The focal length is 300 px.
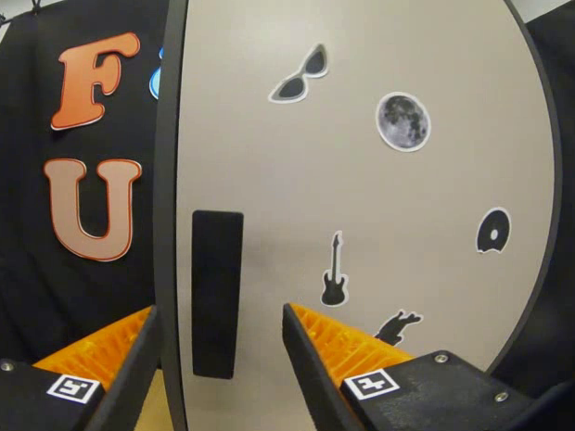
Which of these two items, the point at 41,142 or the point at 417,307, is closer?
the point at 417,307

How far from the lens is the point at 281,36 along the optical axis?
18.2 centimetres

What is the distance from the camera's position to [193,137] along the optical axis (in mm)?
188

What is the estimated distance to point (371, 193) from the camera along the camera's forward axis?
206 mm

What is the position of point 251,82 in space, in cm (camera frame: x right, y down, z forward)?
(-2.1, -10.2, 18.6)

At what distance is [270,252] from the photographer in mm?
205

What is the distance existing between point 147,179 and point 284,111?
0.587 m

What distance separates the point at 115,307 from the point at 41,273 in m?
0.270

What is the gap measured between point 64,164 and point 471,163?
854 millimetres

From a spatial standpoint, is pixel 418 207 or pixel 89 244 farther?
pixel 89 244

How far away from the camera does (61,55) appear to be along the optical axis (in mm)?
571

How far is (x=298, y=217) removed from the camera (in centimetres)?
20.3

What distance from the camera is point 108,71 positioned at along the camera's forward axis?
60.5 cm

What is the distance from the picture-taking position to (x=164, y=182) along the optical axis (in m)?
0.190

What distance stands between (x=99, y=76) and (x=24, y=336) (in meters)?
1.021

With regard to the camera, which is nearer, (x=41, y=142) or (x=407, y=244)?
(x=407, y=244)

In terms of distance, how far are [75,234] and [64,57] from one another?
59.6 centimetres

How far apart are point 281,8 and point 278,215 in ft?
0.582

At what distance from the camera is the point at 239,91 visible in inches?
7.33

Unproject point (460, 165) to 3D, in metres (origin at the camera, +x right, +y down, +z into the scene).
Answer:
(0.140, -0.039, 0.211)

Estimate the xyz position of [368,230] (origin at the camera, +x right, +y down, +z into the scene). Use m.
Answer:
(0.058, 0.013, 0.210)
